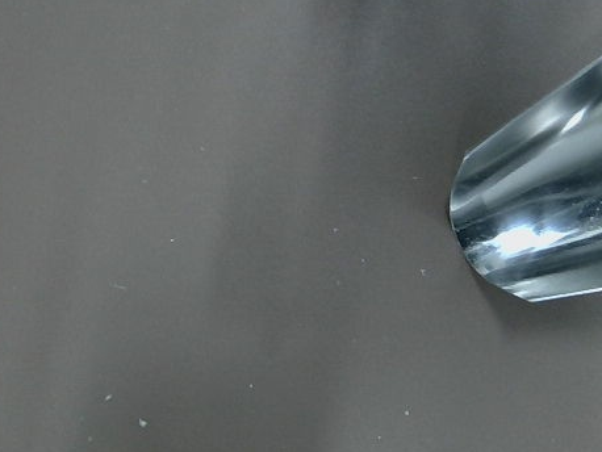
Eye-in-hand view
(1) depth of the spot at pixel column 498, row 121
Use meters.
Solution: approx. 0.284 meters
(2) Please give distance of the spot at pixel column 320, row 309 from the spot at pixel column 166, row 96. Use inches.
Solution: approx. 4.9 inches
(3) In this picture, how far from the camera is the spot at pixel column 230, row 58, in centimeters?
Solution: approx. 29.3 centimeters
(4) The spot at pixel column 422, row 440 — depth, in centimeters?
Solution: approx. 27.3 centimeters
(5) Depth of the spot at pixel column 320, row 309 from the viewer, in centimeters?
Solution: approx. 28.1 centimeters
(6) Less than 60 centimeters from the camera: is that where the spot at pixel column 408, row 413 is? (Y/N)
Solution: Y
